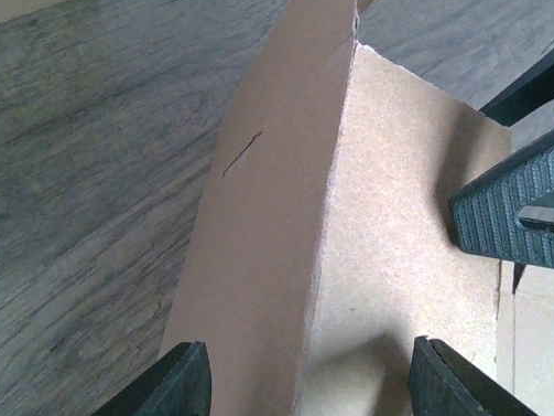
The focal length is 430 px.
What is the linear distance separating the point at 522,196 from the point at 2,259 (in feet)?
0.798

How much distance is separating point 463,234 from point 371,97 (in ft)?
0.130

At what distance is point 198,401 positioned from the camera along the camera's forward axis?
9.3cm

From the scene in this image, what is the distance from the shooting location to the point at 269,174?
131mm

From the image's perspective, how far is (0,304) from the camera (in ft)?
0.745

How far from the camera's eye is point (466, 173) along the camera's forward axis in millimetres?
114

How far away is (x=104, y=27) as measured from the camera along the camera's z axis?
0.919 feet

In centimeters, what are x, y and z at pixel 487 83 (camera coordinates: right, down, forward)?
(18.5, -10.9, 36.4)

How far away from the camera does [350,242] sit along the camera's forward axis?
92mm

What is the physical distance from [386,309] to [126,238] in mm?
192

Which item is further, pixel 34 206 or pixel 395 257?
pixel 34 206

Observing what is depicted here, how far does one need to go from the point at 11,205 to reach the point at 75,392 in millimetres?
104

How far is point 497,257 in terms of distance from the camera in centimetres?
10.1

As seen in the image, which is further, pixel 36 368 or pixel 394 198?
pixel 36 368

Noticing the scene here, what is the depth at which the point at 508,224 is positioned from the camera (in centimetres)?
9.7

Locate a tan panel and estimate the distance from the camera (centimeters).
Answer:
[414,216], 10.2 centimeters

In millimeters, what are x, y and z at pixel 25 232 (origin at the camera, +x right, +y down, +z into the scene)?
(-134, 13, 239)

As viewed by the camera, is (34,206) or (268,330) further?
(34,206)
